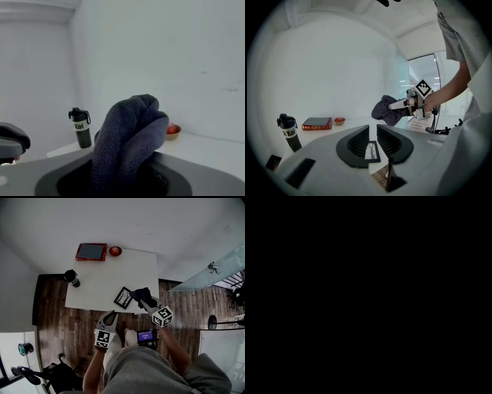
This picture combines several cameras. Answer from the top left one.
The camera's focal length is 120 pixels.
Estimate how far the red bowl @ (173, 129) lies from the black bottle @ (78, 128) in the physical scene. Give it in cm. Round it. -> 47 cm
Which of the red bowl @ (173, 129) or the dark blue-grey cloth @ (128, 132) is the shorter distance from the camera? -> the dark blue-grey cloth
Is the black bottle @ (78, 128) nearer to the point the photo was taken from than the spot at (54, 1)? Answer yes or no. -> yes
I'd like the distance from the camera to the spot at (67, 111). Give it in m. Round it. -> 1.57 m
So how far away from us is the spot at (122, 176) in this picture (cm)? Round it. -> 7 cm
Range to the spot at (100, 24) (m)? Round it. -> 0.95 m
